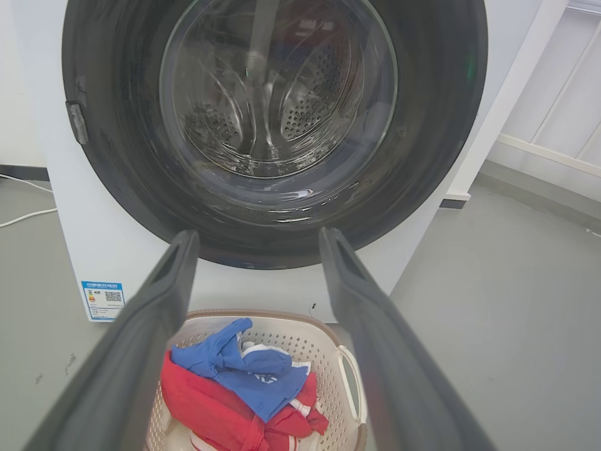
Of the two, point (136, 244) and point (153, 170), the one nearest the camera is point (153, 170).
Point (244, 121) sits 437mm from the camera.
The segment joining point (153, 170) and the perforated steel drum near (307, 113) has a length of 230mm.
Between point (590, 282) and point (369, 200), the one closer to the camera is point (369, 200).
